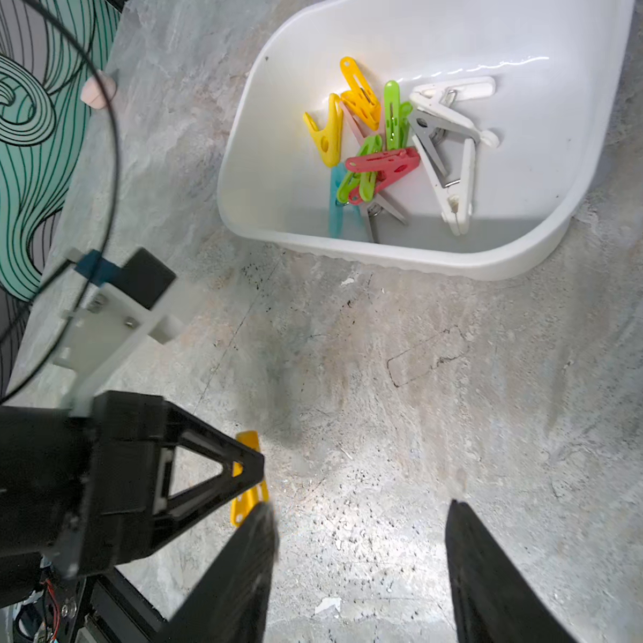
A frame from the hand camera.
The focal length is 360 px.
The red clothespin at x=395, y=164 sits 8.7 in from the gripper's fingertips.
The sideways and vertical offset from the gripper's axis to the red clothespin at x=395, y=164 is 1.1 in to the right and 2.5 in up.
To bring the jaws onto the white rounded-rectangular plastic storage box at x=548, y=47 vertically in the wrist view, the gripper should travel 5.0 in up.
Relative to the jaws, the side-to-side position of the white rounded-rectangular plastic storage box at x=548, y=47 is 4.6 in to the right.
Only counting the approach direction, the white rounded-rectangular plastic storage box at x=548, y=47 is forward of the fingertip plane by 8.0 in.
